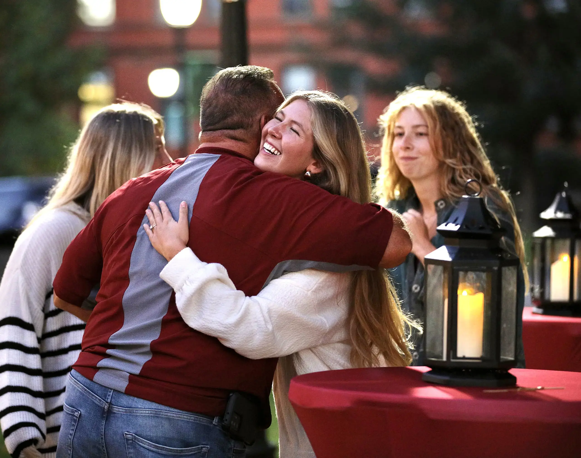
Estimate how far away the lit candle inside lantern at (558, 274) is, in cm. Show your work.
Edges: (561, 253), (561, 301)
Actual size: about 25.9 cm
Apparent size = 301 - 253 = 48 px
Focal length: about 1630 px
Depth = focal length * actual size / apparent size = 1630 * 25.9 / 48 = 879.5 cm
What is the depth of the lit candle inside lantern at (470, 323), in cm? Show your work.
Edges: (467, 289), (465, 357)
Actual size: about 20.3 cm
Apparent size = sqrt((467 - 465)^2 + (357 - 289)^2) = 68 px
Depth = focal length * actual size / apparent size = 1630 * 20.3 / 68 = 486.6 cm
